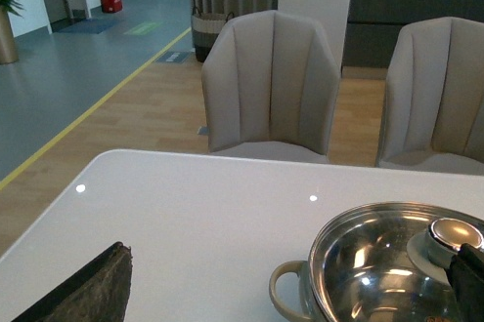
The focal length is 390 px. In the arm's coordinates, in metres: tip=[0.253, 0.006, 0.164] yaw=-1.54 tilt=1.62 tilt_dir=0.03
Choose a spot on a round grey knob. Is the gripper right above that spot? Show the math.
Round grey knob: pixel (454, 237)
Going straight down, the gripper lands: below the picture
Offset right in the picture ≈ 0.164 m
Offset up in the picture ≈ 0.184 m
Picture right, in the arm's axes = (cos(yaw), sin(yaw)) = (cos(-1.54), sin(-1.54)) = (0.031, -1.000)
Picture up, in the arm's axes = (-sin(yaw), cos(yaw)) = (1.000, 0.031)
Move = offset right × picture right + offset up × picture up = 0.164 × (0.031, -1.000) + 0.184 × (1.000, 0.031) = (0.189, -0.158) m
Goal = tip + move = (0.253, 0.006) + (0.189, -0.158) = (0.442, -0.152) m
Distance to move = √(0.189² + (-0.158)²) = 0.246 m
Lined up (within 0.02 m)? 0.246 ≥ 0.02, so no
